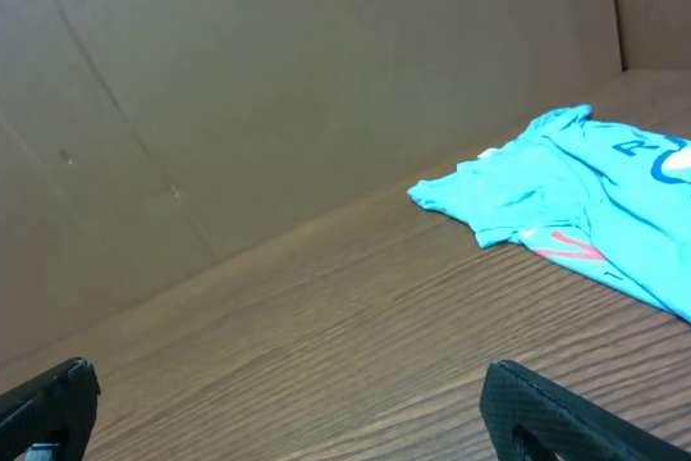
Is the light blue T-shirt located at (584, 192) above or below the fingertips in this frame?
above

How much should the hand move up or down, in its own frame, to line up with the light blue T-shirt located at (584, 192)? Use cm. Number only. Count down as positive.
6.3

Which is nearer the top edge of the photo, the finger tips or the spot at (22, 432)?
the finger tips

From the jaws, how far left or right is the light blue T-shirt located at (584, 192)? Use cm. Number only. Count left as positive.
-28.4

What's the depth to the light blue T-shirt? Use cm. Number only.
40.0

